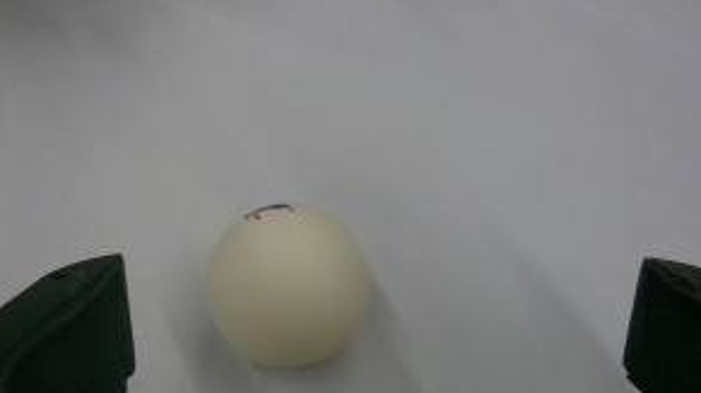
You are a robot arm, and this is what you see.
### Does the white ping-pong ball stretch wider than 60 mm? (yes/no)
No.

